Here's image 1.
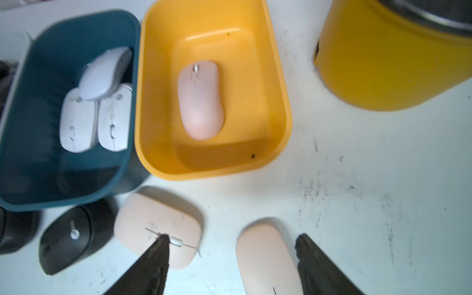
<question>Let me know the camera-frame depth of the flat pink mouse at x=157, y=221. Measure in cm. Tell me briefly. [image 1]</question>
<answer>Around 19.3cm.</answer>
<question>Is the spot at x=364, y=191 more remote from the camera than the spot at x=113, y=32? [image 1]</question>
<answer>no</answer>
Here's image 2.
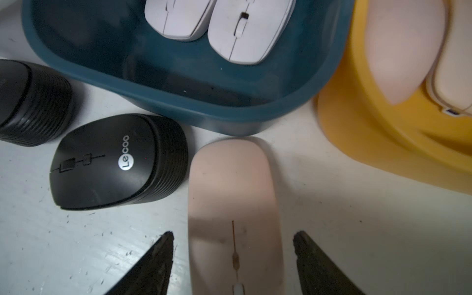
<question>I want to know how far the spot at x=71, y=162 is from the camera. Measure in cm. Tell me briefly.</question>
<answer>10.9cm.</answer>
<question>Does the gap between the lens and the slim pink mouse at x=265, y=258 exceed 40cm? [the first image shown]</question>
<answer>no</answer>
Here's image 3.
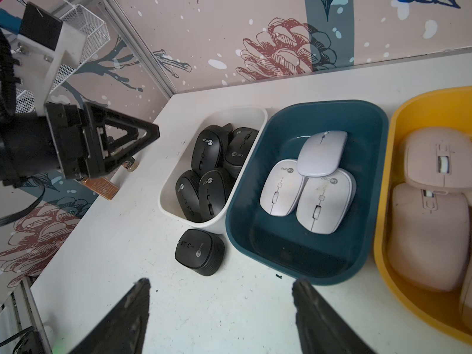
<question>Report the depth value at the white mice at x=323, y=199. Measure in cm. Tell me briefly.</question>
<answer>The white mice at x=323, y=199 sits about 27.5cm away.</answer>
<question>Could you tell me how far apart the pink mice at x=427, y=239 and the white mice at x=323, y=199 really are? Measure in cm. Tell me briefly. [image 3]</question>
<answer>My estimate is 10.1cm.</answer>
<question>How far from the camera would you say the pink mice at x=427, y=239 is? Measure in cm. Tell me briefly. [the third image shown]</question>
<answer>I'd estimate 20.8cm.</answer>
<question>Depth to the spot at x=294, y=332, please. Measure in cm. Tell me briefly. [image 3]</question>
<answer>Looks like 23.7cm.</answer>
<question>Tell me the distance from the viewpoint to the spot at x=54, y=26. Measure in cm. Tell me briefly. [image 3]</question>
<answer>Its depth is about 17.0cm.</answer>
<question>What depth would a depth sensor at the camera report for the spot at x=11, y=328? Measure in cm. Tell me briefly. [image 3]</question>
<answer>It's roughly 42.5cm from the lens.</answer>
